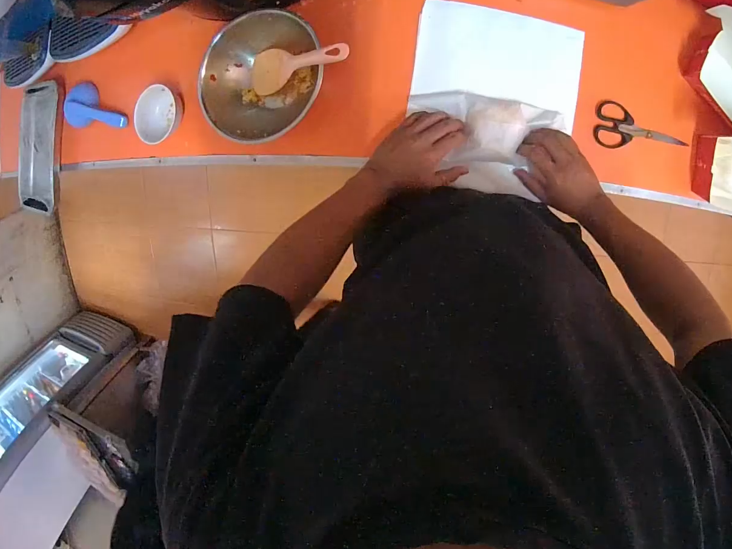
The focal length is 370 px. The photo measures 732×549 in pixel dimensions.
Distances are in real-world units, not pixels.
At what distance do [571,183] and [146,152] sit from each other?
0.722 metres

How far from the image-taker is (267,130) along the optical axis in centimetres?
51.1

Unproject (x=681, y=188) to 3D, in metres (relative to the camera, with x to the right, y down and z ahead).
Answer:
(0.530, -0.140, 0.450)

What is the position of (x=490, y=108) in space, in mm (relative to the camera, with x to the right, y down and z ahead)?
(160, -222, 440)

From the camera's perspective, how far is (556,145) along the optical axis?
432 millimetres

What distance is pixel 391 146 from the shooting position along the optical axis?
0.463 metres

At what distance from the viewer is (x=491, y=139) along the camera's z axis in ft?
1.468

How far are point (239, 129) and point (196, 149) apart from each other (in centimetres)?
12.2

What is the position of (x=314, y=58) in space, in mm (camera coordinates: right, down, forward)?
(-77, -278, 424)

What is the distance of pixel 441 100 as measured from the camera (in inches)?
18.72

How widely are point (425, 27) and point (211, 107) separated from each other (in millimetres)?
334

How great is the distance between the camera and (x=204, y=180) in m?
1.441

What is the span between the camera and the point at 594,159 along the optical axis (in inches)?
18.54

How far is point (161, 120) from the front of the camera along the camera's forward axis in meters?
0.533

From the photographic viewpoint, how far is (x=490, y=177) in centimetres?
50.1

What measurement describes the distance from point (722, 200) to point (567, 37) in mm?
392

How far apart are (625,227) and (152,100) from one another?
2.492 feet
